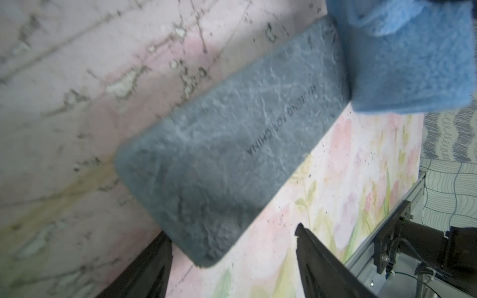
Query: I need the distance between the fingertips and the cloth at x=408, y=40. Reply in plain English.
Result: 14.3 cm away.
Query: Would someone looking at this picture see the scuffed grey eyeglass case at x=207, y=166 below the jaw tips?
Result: No.
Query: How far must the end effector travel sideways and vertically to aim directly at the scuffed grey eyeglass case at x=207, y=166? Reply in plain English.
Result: It needs 1.2 cm to the left and 4.8 cm up.
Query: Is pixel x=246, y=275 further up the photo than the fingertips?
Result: No.
